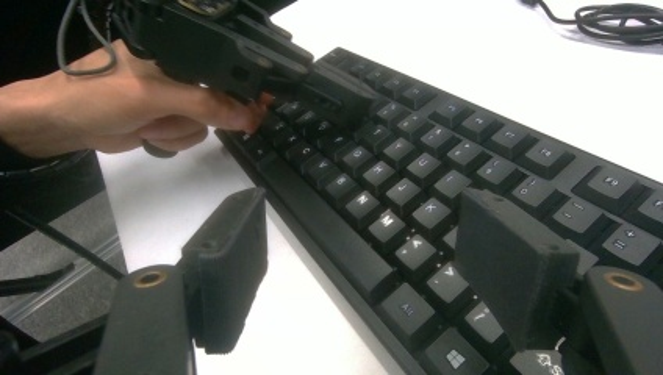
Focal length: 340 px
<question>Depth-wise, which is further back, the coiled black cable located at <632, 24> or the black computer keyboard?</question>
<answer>The coiled black cable.</answer>
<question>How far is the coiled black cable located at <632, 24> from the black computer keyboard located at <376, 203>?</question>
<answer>22.5 centimeters.</answer>
